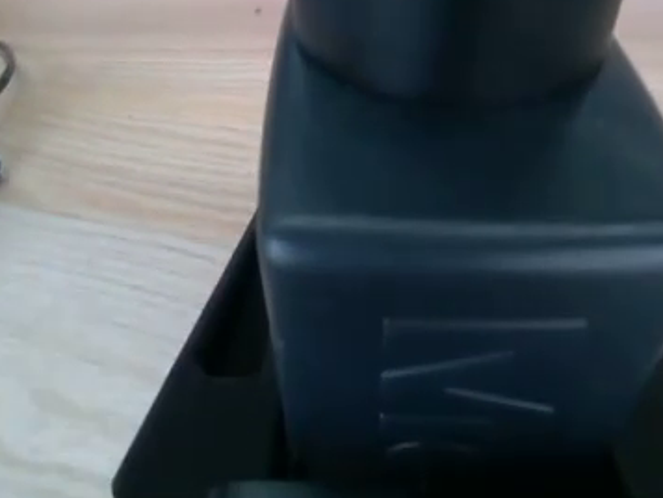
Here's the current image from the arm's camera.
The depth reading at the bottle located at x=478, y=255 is 5.1 centimetres.
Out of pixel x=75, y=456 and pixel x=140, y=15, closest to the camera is pixel x=75, y=456.
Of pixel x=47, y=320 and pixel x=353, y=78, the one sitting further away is pixel x=47, y=320.
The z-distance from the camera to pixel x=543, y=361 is 6.0 centimetres.
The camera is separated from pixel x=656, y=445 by 7.2 centimetres.
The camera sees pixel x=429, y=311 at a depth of 5.5 centimetres.
